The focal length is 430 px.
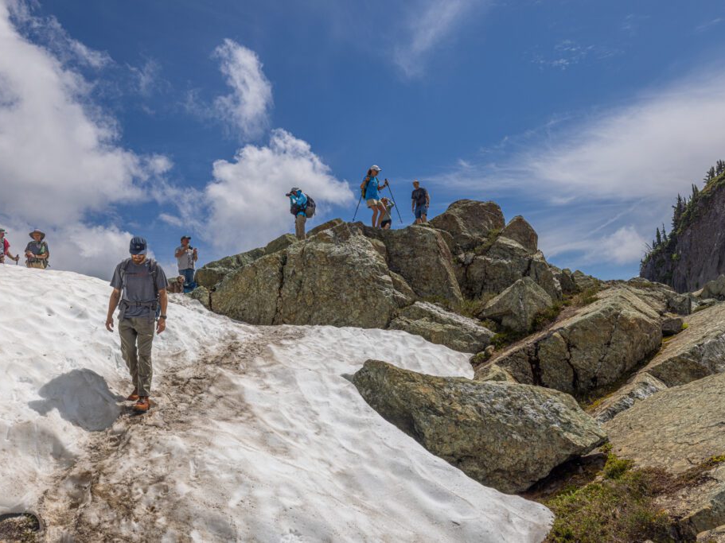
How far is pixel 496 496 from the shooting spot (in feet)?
24.5

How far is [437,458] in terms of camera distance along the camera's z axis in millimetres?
8074

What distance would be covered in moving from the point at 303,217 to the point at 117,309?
31.3ft

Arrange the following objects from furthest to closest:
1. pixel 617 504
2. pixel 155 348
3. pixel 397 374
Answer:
pixel 155 348 > pixel 397 374 > pixel 617 504

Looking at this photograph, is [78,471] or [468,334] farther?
[468,334]

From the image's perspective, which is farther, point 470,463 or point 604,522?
point 470,463

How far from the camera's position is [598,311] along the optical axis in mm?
12842

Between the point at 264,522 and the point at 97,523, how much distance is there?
2.01m

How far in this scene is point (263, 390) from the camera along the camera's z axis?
9.57 m

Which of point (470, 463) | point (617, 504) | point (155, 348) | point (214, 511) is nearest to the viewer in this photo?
point (214, 511)

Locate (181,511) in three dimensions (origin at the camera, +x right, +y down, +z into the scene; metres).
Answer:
(-2.30, 3.05, 5.44)

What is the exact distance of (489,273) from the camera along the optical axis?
20412 millimetres

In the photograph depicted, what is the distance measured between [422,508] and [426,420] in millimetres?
2017

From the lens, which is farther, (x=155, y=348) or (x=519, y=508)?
(x=155, y=348)

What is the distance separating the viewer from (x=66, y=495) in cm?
570

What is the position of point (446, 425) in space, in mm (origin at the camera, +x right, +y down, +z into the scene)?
(1644, 3014, 8412)

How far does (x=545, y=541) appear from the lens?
21.0 ft

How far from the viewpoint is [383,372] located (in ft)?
32.1

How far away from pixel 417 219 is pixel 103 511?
19.9m

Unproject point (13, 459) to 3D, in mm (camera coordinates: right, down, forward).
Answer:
(-4839, 2607, 5931)

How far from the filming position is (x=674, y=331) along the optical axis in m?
13.5

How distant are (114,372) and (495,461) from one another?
26.0 ft

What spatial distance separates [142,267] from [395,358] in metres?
8.08
